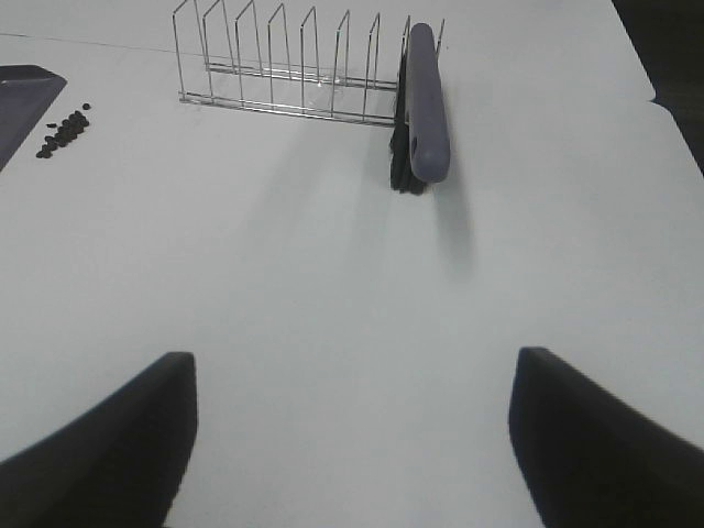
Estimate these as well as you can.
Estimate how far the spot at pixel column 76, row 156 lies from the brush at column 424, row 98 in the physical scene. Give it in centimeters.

approximately 37.7 centimetres

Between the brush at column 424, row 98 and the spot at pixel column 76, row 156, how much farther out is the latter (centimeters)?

approximately 13.5 centimetres

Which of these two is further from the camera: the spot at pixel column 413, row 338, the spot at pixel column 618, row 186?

the spot at pixel column 618, row 186

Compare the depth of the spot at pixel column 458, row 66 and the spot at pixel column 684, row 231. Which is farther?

the spot at pixel column 458, row 66

